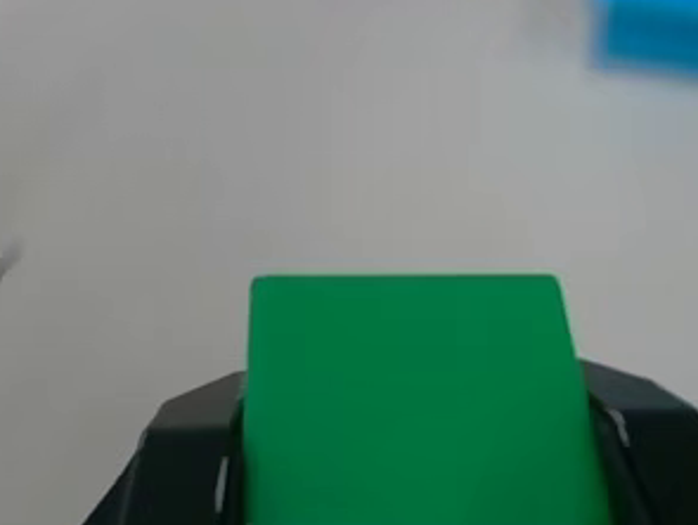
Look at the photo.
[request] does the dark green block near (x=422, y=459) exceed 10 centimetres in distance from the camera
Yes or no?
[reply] No.
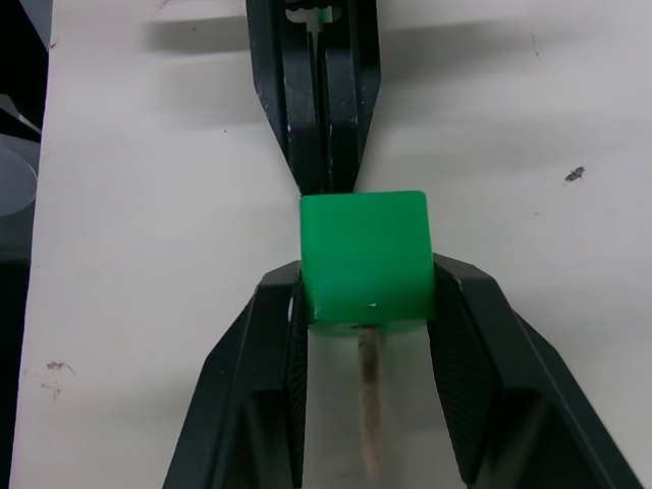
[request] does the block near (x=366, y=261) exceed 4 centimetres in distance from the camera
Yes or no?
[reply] Yes.
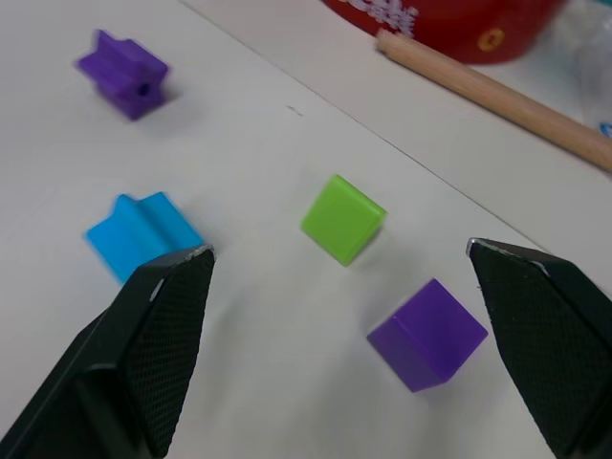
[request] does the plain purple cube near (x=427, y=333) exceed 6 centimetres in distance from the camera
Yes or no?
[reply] Yes.
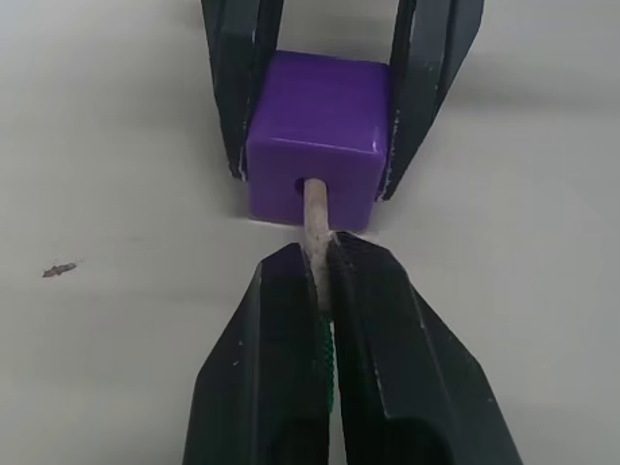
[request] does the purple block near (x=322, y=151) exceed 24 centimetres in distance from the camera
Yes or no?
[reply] No.
